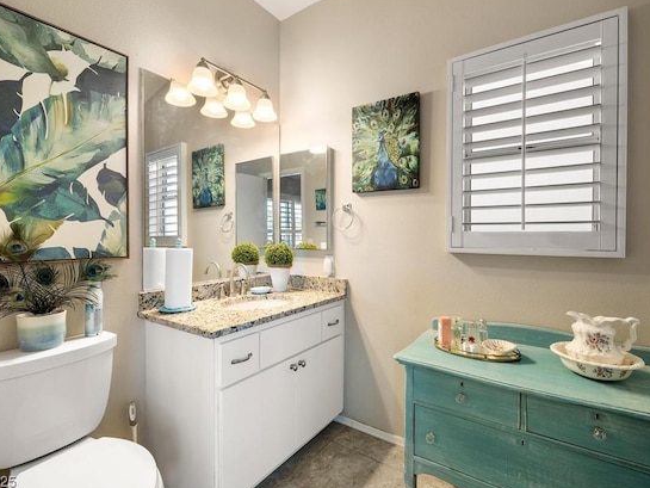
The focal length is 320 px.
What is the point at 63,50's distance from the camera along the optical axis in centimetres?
135

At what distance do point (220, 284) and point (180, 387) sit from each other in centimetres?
65

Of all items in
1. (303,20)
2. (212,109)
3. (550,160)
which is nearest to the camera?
(550,160)

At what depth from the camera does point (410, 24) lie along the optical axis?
187 cm

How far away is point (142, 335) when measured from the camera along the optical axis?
1.63m

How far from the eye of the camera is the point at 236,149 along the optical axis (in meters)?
2.16

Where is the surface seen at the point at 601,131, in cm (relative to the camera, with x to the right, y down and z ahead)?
(118, -48, 134)

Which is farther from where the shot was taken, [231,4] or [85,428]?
[231,4]

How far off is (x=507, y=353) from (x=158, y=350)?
5.28 feet

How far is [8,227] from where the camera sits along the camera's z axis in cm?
122

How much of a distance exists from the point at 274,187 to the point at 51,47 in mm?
1371

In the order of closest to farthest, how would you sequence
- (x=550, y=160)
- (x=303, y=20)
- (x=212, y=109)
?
(x=550, y=160) → (x=212, y=109) → (x=303, y=20)

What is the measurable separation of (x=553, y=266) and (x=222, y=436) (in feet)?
5.48

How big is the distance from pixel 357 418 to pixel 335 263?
40.7 inches

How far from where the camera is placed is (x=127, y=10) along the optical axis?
5.11 ft

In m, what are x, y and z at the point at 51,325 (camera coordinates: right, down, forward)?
(-1.04, 0.31, 1.24)

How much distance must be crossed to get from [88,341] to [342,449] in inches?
58.7

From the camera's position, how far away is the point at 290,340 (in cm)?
169

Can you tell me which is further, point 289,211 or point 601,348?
point 289,211

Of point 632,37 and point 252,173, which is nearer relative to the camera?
point 632,37

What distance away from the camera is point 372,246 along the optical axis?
2026mm

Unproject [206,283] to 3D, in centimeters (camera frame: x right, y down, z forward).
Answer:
(-70, 23, 193)

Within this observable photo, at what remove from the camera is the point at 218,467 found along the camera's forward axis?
53.5 inches
